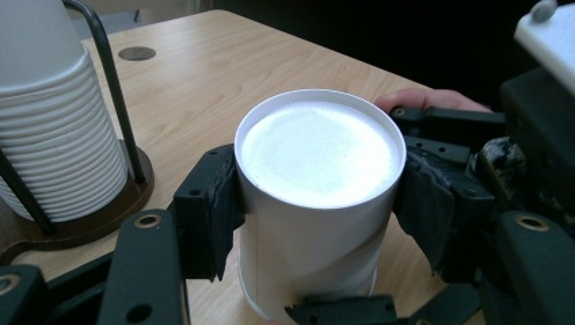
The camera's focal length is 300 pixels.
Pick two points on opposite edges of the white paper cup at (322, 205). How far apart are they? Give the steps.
Actual span ≈ 7.7 cm
Opposite edges: (317, 89), (326, 299)
Span in the image = √((326 - 317)² + (299 - 89)²) = 210 px
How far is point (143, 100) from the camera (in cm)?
33.3
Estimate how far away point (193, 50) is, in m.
0.447
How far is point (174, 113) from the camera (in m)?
0.323
